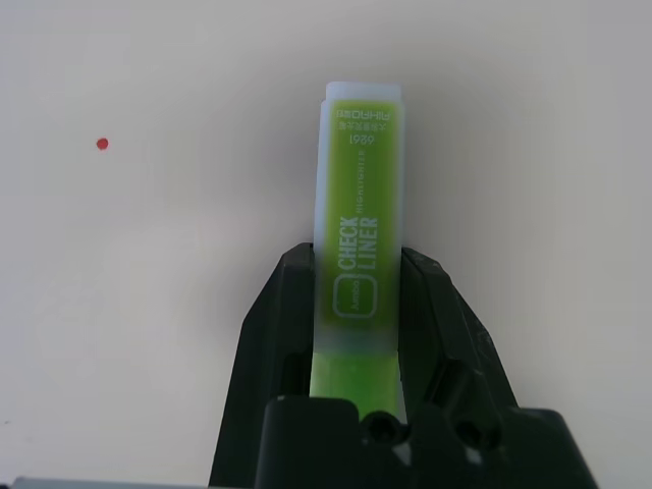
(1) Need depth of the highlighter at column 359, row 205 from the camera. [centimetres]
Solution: 10.5 cm.
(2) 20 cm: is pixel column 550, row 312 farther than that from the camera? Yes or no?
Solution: No.
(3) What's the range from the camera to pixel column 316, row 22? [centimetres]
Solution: 12.8 cm.
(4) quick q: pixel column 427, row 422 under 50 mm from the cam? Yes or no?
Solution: No.
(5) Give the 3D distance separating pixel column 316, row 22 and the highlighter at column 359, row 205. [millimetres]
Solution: 65 mm.
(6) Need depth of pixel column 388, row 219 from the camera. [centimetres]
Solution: 10.5 cm.
